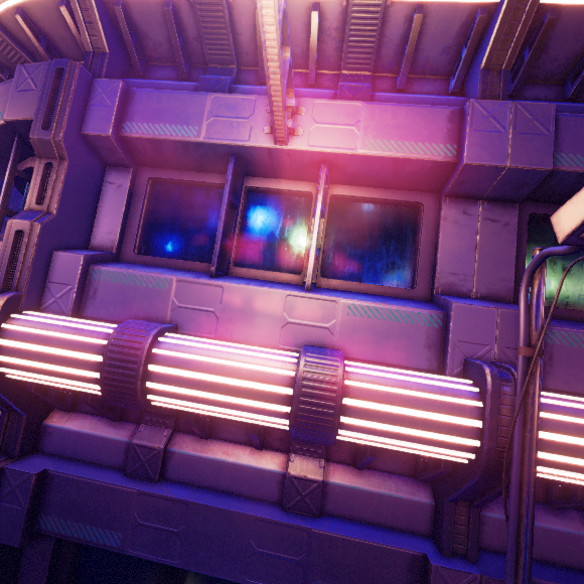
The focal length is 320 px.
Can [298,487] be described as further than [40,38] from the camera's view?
No

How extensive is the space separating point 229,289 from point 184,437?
75.2 inches

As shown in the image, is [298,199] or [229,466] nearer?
[229,466]

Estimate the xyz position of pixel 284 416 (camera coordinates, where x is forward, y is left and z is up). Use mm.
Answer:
(2987, 74, -1137)

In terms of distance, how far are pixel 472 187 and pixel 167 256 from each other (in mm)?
3993

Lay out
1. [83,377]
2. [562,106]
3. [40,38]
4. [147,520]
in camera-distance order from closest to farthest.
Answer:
1. [83,377]
2. [147,520]
3. [562,106]
4. [40,38]

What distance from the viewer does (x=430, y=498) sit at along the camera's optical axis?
3.57m

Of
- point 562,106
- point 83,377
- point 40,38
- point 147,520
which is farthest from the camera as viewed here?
point 40,38

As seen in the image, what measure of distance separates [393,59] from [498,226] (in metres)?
2.49

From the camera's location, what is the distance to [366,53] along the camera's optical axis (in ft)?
13.1

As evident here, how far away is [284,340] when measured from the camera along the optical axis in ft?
11.6

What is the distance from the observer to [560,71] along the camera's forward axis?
3986 millimetres

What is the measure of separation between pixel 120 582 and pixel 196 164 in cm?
546

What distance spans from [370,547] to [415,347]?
2011 mm

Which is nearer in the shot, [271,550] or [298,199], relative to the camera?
[271,550]

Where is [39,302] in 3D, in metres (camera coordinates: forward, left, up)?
(3.64, 2.93, -0.12)

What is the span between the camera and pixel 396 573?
324 cm

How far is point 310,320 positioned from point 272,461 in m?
1.71

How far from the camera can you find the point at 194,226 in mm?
4516

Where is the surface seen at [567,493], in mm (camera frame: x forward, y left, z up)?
(3616, -2942, -2156)

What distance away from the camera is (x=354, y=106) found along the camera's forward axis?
3.78 metres

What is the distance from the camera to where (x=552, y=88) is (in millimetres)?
4096

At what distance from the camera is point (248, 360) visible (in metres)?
3.05
